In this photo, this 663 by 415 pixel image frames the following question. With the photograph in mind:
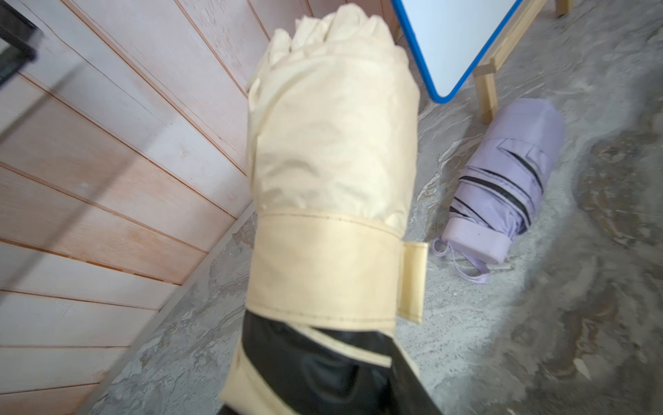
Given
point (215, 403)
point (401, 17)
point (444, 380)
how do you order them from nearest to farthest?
1. point (401, 17)
2. point (444, 380)
3. point (215, 403)

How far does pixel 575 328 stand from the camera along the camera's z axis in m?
0.186

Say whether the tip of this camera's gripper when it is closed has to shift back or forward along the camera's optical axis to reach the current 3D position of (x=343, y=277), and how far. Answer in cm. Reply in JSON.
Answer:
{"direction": "back", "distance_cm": 3.0}

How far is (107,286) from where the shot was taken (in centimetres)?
30.2

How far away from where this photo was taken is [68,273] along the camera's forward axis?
268 mm

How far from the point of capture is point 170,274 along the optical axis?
1.160 ft

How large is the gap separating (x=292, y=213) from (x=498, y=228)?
8.40 inches

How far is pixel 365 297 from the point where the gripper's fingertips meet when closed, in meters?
0.041

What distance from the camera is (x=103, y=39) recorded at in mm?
207

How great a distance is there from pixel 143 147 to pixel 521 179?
386 mm

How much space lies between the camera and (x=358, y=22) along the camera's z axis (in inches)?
3.20

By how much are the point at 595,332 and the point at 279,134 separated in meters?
0.273

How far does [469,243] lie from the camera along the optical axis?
0.692 feet

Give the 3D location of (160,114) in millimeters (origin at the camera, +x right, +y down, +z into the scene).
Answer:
(-185, -102, 259)

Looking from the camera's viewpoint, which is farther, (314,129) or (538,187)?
(538,187)

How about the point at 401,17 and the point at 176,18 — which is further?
the point at 176,18

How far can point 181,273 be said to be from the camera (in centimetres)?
36.5

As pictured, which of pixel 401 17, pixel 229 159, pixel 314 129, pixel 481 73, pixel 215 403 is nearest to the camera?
pixel 314 129

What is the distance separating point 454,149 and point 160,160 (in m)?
0.354

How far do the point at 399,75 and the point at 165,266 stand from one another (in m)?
0.389

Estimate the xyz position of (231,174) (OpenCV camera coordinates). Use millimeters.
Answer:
(-140, -53, 345)

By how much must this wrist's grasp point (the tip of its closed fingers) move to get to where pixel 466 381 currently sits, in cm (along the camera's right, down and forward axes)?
(12.0, 8.4, 10.2)

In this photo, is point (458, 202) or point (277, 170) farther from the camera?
point (458, 202)

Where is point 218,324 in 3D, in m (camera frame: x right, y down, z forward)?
(-0.140, 0.137, 0.303)

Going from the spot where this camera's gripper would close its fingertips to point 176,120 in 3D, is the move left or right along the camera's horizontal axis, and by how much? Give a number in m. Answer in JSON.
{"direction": "left", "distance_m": 0.174}

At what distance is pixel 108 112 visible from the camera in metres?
0.231

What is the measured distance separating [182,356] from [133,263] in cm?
13.3
